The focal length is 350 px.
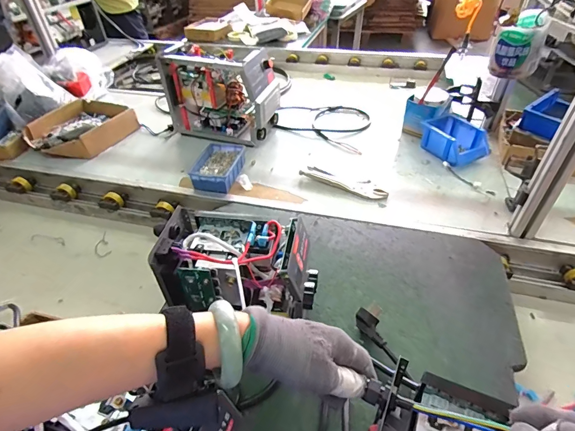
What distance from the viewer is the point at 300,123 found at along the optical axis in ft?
3.543

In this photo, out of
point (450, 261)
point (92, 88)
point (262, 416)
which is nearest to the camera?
point (262, 416)

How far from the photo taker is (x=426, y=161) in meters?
0.914

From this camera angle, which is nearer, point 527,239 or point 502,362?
point 502,362

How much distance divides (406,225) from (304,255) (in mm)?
335

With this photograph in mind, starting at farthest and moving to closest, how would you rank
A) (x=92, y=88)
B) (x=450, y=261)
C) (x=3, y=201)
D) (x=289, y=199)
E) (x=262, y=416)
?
(x=92, y=88) > (x=3, y=201) > (x=289, y=199) > (x=450, y=261) > (x=262, y=416)

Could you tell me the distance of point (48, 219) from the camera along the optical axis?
2.992 ft

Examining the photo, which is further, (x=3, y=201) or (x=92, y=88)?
(x=92, y=88)

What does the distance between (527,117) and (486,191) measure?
0.750ft

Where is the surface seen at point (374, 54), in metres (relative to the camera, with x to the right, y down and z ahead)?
(0.391, -0.725, 1.585)

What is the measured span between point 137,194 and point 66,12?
1193 millimetres

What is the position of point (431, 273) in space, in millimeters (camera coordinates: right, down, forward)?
(262, 106, 640)

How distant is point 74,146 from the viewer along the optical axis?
93.7 cm

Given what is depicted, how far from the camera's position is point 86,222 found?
2.900ft

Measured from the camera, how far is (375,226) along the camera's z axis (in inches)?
29.00

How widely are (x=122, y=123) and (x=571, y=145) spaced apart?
1.067 m

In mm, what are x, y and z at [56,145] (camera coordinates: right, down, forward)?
(-631, -191, 958)

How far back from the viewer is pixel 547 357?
1.984 feet

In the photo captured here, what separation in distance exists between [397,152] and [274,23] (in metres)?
1.228

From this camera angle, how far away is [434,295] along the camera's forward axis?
607 mm

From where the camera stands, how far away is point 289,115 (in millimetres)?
1099

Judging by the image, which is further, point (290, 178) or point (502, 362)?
point (290, 178)

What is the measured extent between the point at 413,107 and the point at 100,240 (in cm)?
89.0
